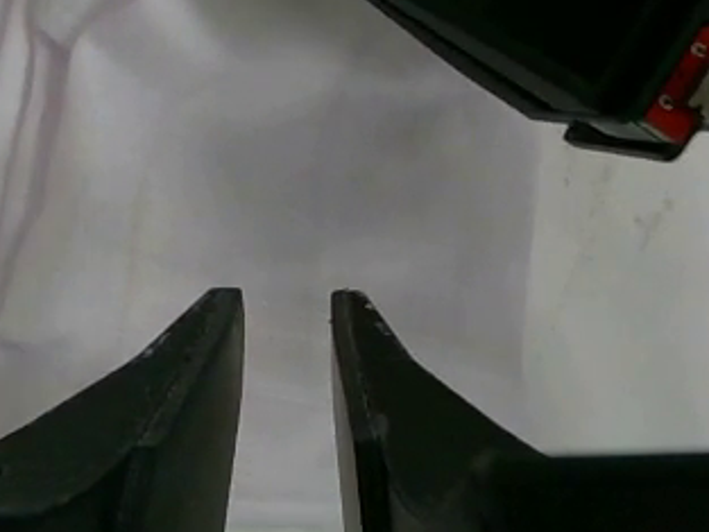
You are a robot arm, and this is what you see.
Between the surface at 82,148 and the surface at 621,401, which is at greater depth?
The surface at 621,401
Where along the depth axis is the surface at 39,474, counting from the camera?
74 mm
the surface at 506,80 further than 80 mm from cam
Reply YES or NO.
YES
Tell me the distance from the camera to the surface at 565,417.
354 mm
